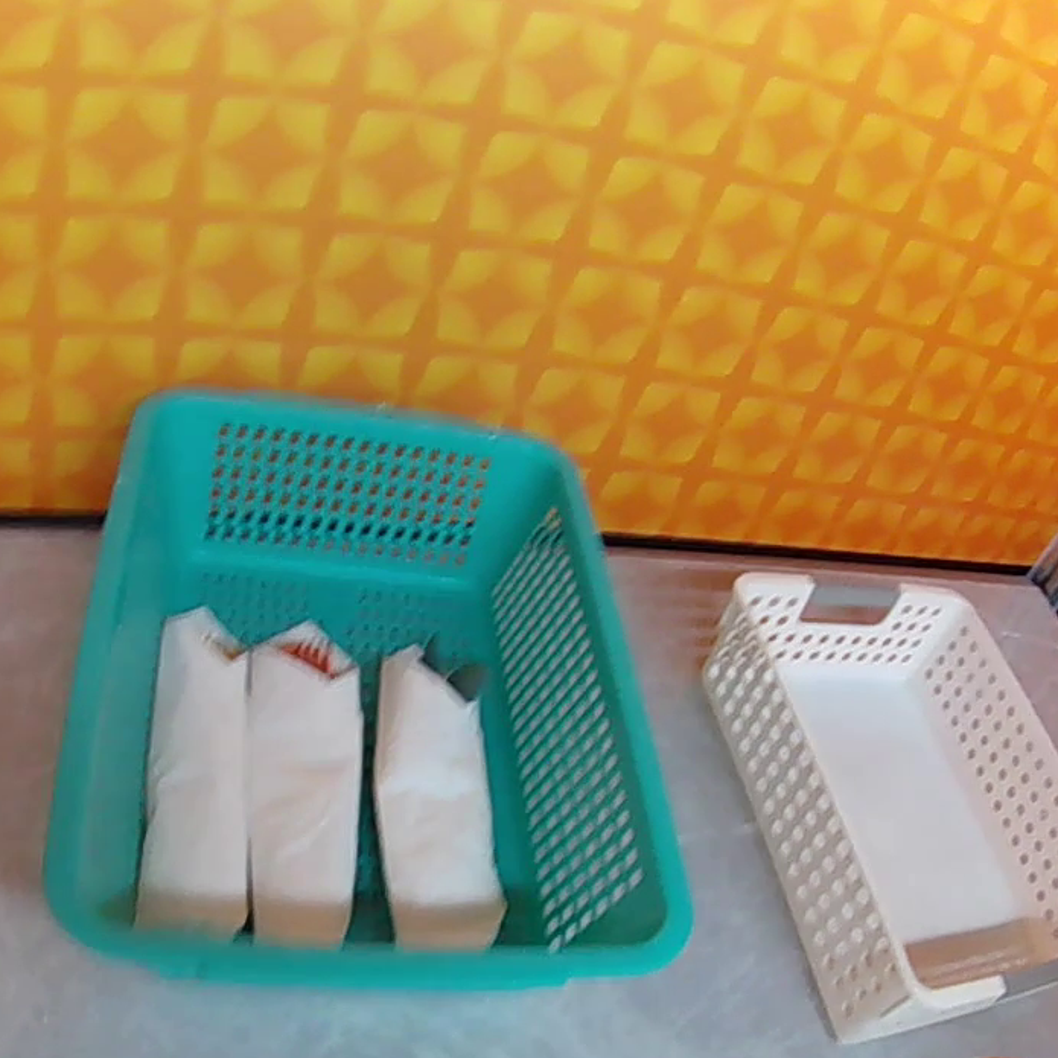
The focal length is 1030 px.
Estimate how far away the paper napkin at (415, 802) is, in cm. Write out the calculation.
Real size ≈ 6.0 cm
Endpoints: (374, 808), (489, 793)
Size in the image = √((489 − 374)² + (808 − 793)²) = 116 px
Depth = focal length × real size ÷ size in the image = 1030 × 6.0 ÷ 116 = 53.3 cm
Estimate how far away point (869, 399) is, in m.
0.715
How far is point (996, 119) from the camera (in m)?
0.550
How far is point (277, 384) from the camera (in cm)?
61.1
